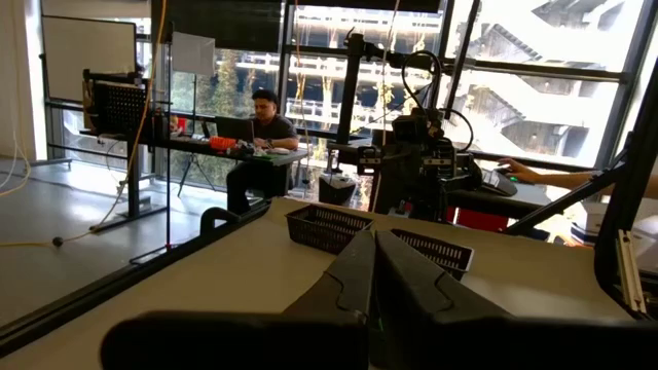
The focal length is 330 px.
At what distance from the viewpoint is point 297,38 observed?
314.0cm

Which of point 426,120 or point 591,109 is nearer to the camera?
point 426,120

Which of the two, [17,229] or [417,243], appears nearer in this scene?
[417,243]

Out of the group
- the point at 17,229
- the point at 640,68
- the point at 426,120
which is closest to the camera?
the point at 426,120

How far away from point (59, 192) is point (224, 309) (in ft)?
12.46

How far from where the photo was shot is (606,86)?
2.78 metres

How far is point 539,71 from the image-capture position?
2.87 metres

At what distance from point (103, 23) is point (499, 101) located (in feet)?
12.44

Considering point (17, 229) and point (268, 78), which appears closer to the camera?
point (17, 229)

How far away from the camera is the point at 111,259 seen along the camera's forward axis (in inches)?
86.47

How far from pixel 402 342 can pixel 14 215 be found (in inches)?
142.23

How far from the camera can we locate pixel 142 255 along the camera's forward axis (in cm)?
230.4

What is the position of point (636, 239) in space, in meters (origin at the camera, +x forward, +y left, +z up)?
(0.631, -0.584, -0.099)

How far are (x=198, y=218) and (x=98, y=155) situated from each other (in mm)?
1633

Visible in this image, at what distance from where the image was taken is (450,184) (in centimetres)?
75.9

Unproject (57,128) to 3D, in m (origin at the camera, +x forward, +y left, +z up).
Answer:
(3.643, 3.039, 0.654)

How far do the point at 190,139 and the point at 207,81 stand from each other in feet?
4.32

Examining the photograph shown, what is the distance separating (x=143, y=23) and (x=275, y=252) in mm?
3694

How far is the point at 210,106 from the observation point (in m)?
3.42

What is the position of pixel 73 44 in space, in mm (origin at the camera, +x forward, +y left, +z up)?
(3286, 2576, 1431)

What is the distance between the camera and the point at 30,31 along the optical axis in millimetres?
3395

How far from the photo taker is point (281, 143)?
8.353ft

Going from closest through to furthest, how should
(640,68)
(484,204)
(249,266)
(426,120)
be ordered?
(249,266)
(426,120)
(484,204)
(640,68)
